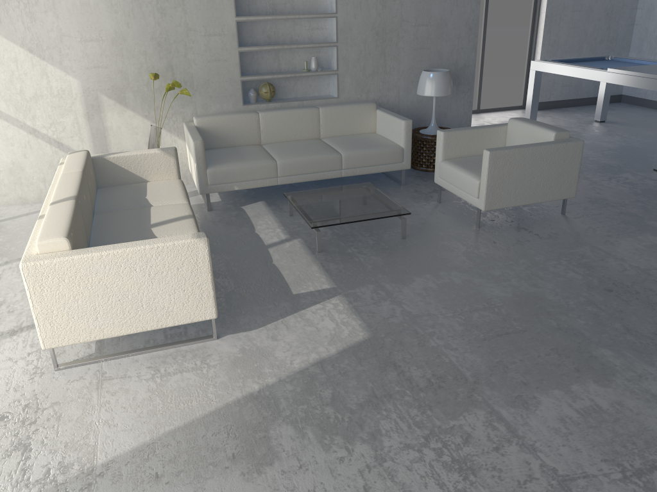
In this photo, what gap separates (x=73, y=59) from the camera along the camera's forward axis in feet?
15.3

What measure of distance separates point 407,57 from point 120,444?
4.53 meters

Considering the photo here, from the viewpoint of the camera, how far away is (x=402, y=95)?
18.7ft

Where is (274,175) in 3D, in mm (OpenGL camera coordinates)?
(-449, 587, -4708)

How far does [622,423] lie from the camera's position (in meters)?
2.29

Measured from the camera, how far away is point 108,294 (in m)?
2.59

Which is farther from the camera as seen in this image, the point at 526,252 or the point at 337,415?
the point at 526,252

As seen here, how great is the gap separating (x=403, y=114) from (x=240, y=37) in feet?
5.82

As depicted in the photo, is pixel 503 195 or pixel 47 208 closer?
pixel 47 208

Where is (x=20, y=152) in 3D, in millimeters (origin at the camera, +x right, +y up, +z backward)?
(-2602, 790, -4812)

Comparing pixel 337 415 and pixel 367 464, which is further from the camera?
pixel 337 415

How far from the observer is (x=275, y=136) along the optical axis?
521 centimetres

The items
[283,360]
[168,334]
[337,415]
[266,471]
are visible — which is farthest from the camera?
[168,334]

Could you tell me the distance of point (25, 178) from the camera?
490 centimetres

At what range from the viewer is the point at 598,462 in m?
2.10

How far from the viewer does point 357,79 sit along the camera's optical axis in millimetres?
5491

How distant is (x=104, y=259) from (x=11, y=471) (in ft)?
2.94

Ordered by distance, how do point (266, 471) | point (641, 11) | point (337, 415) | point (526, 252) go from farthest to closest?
point (641, 11) > point (526, 252) > point (337, 415) > point (266, 471)

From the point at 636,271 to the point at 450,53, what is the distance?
3.11 meters

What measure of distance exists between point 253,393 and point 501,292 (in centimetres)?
159

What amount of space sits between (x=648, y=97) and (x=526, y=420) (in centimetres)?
749

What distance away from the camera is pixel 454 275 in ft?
11.5

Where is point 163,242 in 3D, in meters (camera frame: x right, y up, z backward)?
(-0.75, 0.02, -2.59)
